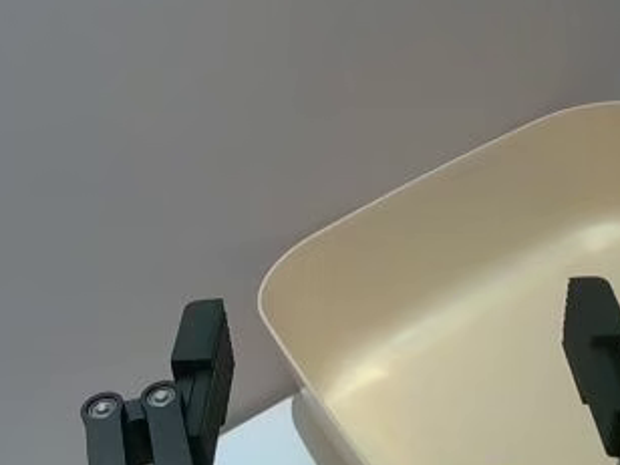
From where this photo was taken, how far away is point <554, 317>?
about 16.0 in
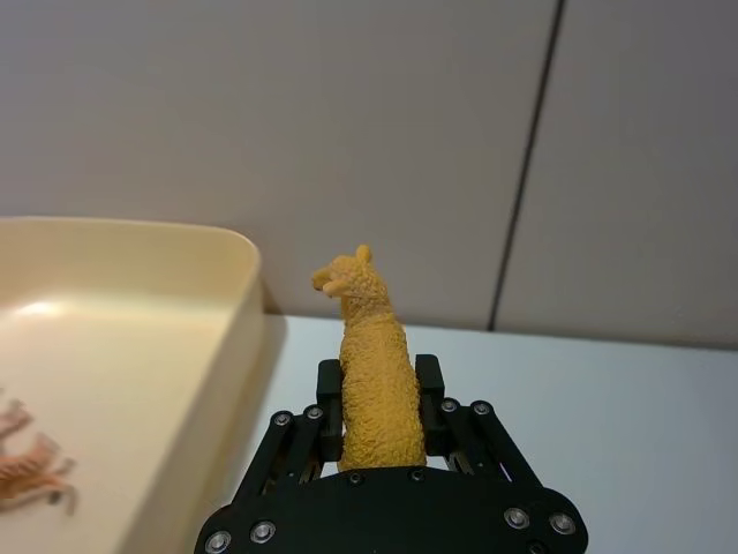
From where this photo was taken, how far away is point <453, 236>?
about 12.6 in
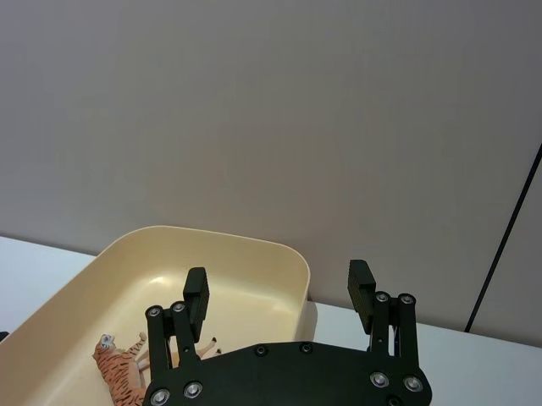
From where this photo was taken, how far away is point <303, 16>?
about 9.4 in
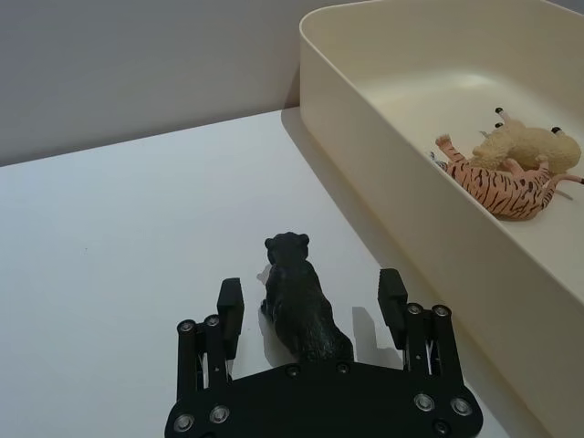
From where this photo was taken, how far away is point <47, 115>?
about 9.5 in
